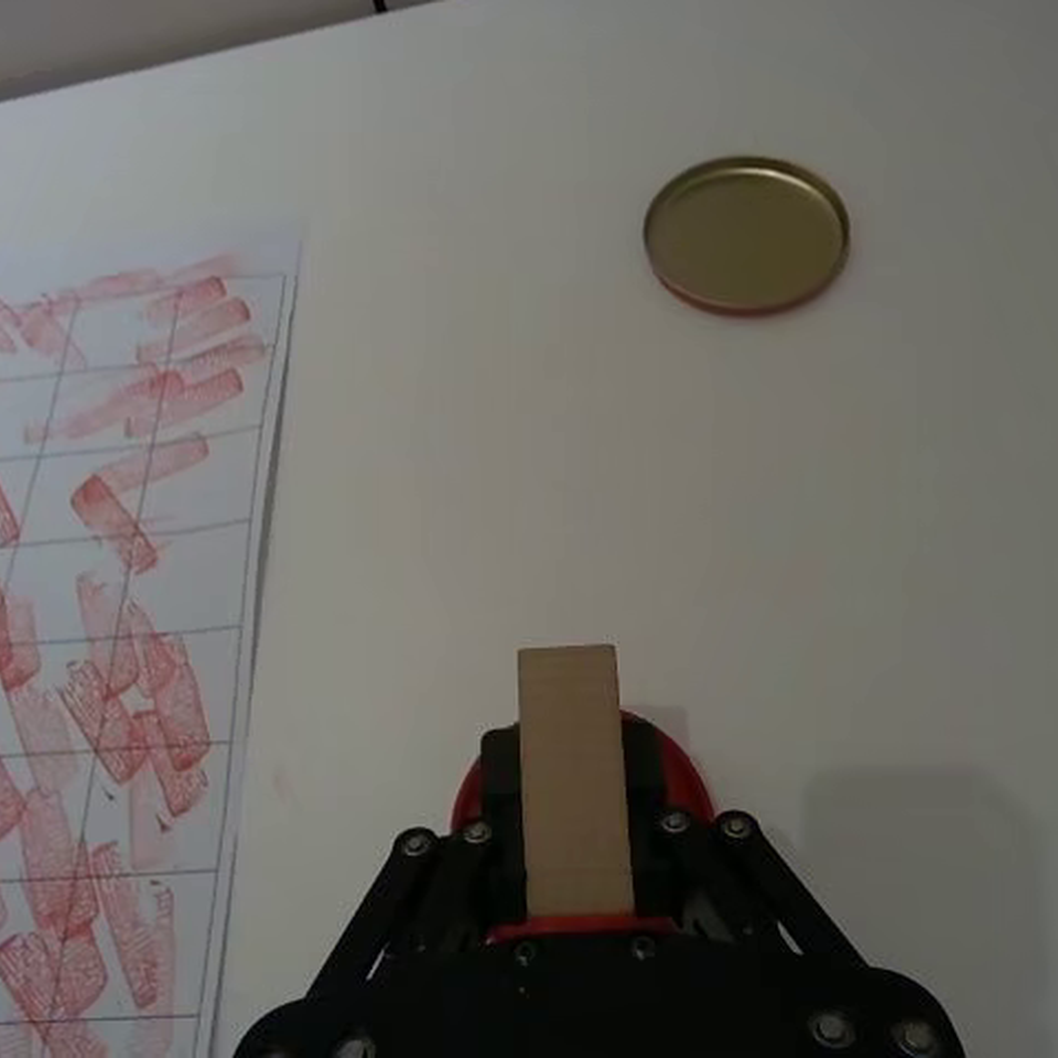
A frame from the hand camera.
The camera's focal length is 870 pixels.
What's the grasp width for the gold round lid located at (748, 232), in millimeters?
Close to 66 millimeters.
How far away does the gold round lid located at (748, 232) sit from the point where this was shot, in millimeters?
Depth: 284 millimeters.
